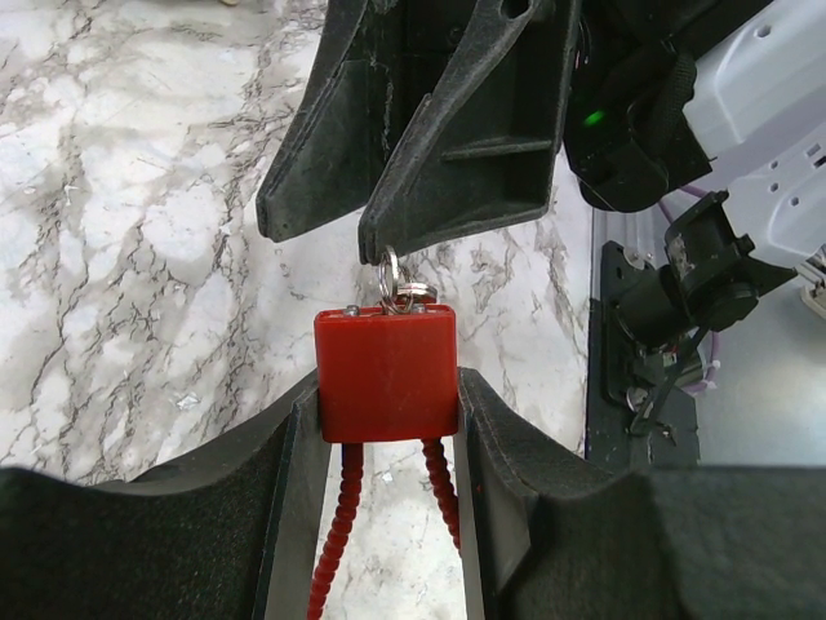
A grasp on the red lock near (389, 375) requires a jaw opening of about 3 centimeters.
